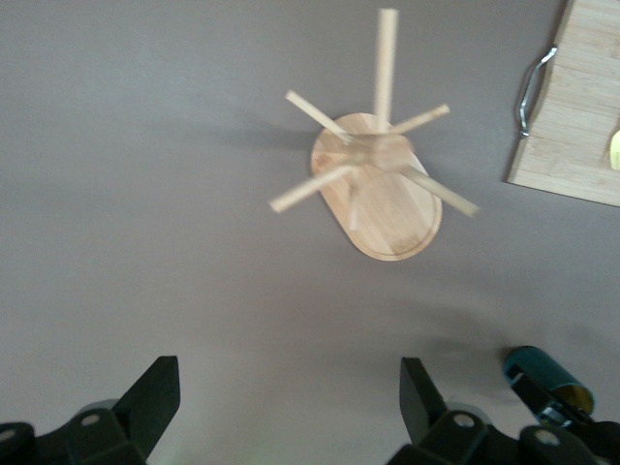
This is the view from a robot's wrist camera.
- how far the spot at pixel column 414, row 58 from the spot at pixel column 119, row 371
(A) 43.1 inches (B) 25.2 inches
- (B)
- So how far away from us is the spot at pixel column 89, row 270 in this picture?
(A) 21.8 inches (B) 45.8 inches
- (A)
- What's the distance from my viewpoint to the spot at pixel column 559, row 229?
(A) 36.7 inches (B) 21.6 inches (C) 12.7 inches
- (B)
